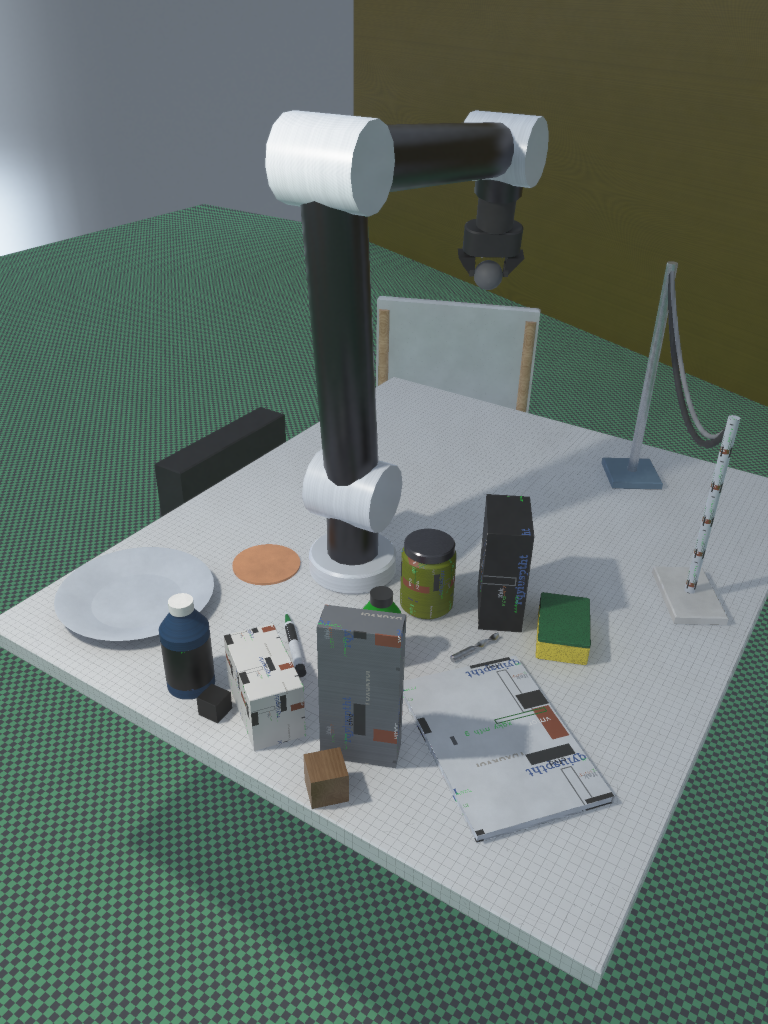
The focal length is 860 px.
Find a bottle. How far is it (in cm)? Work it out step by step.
Position in the image: (186, 649)
Opposite edges: (161, 649), (210, 642)
Apparent size = √((210 - 161)² + (649 - 642)²) = 49 px
Physical size ≈ 6.0 cm
Distance = focal length · physical size / apparent size = 860 · 6.0 / 49 = 105.3 cm
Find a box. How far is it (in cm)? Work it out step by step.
Position in the image: (265, 686)
Opposite edges: (245, 630), (286, 740)
Apparent size = √((286 - 245)² + (740 - 630)²) = 117 px
Physical size ≈ 14.4 cm
Distance = focal length · physical size / apparent size = 860 · 14.4 / 117 = 105.8 cm
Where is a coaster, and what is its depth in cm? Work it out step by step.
Position in the image: (266, 564)
Opposite edges: (232, 564), (299, 564)
Apparent size = 299 - 232 = 67 px
Physical size ≈ 10.3 cm
Distance = focal length · physical size / apparent size = 860 · 10.3 / 67 = 132.2 cm
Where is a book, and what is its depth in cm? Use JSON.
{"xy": [502, 748], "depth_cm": 101.4}
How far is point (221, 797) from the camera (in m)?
1.917
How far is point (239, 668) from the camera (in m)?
1.020
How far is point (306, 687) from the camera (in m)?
1.111
